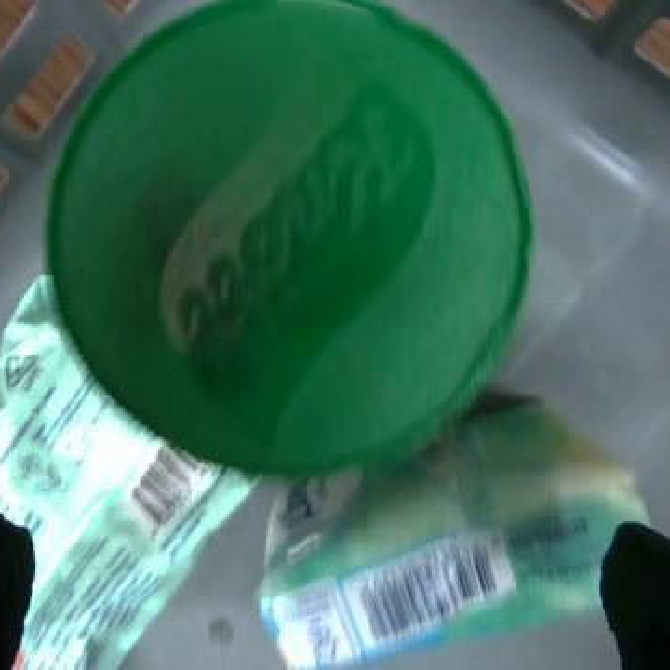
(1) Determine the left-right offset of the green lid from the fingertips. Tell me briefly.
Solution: Approximately 0.2 cm to the left.
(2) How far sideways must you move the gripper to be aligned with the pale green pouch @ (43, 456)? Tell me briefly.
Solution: Around 6.4 cm to the left.
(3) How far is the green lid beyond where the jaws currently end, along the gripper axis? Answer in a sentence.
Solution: That'd be 0.8 cm.
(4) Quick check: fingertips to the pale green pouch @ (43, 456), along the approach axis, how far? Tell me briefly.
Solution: 4.8 cm along the approach axis.
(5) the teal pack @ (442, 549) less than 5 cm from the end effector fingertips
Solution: yes
